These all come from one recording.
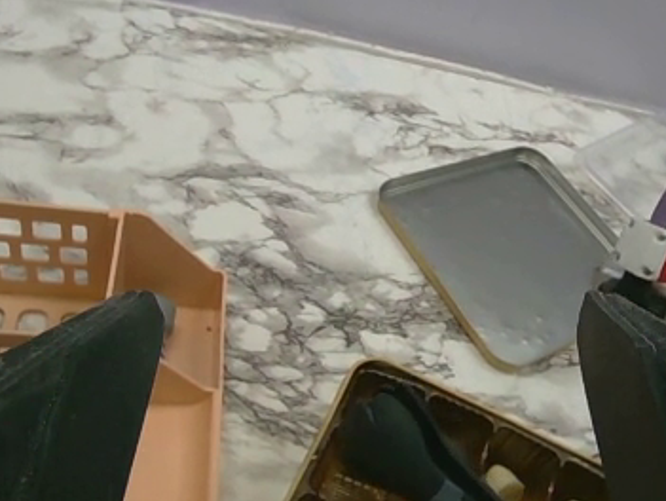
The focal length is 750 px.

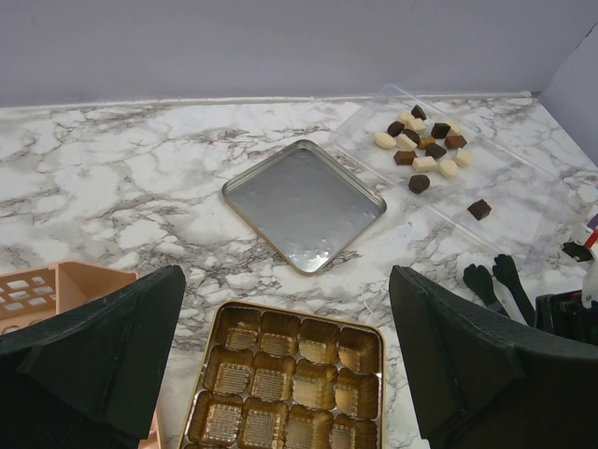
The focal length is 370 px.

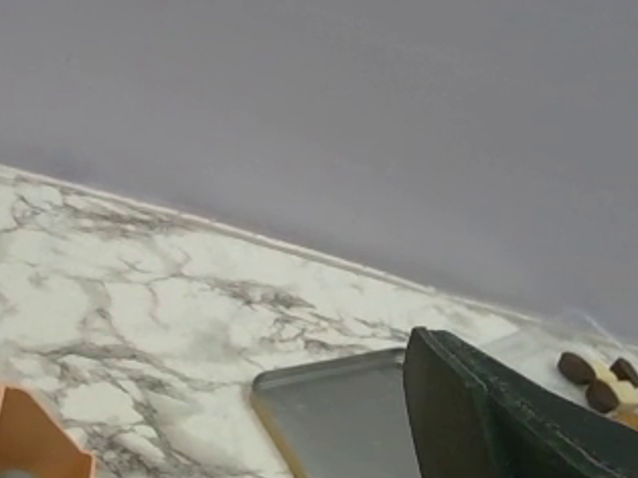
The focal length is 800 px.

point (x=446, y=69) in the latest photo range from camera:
28 inches
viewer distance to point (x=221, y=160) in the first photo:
23 inches
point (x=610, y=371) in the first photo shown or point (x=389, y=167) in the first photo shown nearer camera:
point (x=610, y=371) in the first photo shown
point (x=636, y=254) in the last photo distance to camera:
33 inches
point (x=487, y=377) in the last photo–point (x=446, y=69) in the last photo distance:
25 inches
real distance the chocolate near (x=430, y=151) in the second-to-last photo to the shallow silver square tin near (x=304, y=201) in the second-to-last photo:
10 inches
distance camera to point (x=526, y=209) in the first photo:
25 inches
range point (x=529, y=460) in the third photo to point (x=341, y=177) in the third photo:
27 inches
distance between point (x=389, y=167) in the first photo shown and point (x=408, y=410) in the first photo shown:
12 inches
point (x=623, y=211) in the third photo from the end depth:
26 inches
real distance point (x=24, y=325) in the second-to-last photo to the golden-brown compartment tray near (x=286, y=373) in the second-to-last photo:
11 inches
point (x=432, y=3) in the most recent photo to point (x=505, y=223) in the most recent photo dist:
10 inches
